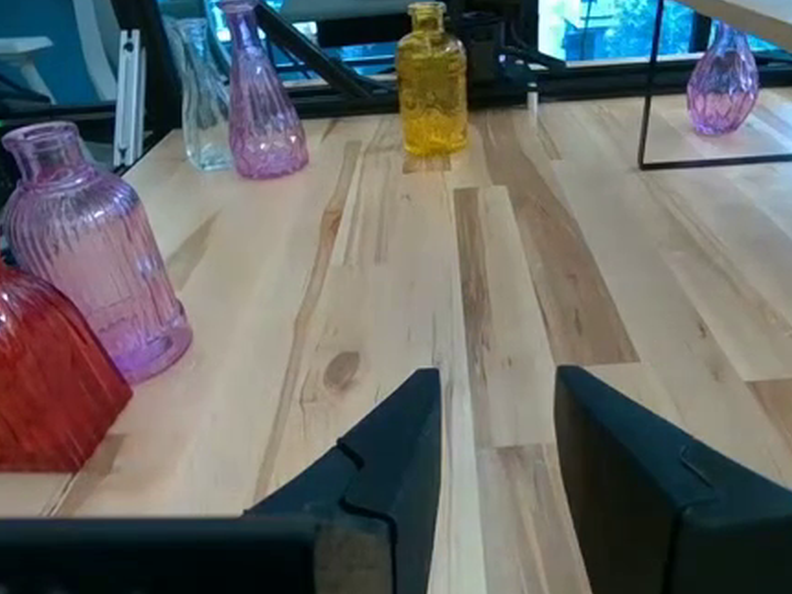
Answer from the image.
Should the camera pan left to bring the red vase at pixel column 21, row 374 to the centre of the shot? yes
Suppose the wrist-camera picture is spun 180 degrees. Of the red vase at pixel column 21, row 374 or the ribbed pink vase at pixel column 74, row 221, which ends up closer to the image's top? the red vase
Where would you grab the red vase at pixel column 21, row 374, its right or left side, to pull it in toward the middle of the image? right
